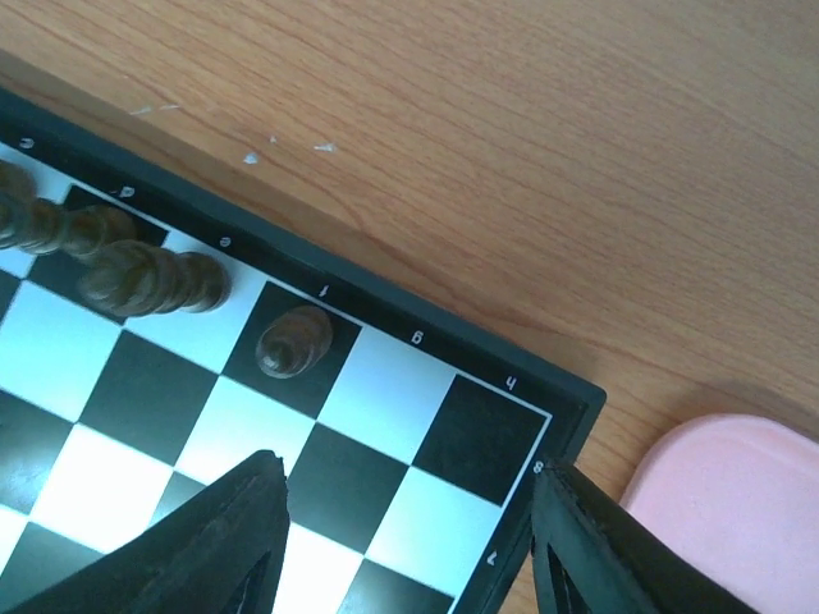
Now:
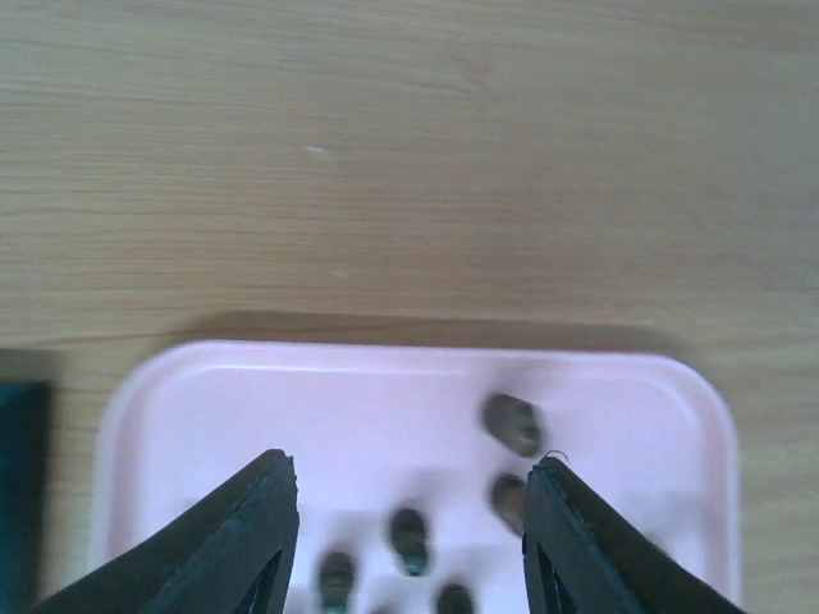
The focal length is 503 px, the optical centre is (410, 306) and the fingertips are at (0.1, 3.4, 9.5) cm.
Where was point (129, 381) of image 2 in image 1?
[691, 430]
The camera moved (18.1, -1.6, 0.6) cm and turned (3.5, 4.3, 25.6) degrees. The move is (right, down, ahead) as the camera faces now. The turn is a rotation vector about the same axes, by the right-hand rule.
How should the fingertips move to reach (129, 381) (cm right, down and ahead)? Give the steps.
Match in image 1: (691, 430)
Lens distortion: small
Without the rotation = (691, 430) rotated by (-3.5, -4.3, -25.6) degrees = (678, 334)
Parallax in x = 678 − 129 = 549 px
Pixels from centre = 678 − 410 = 268 px
Depth = (focal length × move right − pixels from centre × move ahead) / parallax = (503 × 18.1 − 268 × 0.6) / 549 = (9104.3 − 160.8) / 549 = 8943.5 / 549 = 16.3 cm
Right of the camera = (x − centre x) × depth / focal length = (129 − 410) × 16.3 / 503 = -9.1 cm
Down from the camera = (y − centre y) × depth / focal length = (381 − 306) × 16.3 / 503 = 2.4 cm
From the fingertips = (right, down, depth) − fingertips = (-9.1, 2.4, 16.3) − (0.1, 3.4, 9.5) = (-9.2, -1.0, 6.8) cm
Between the fingers? no
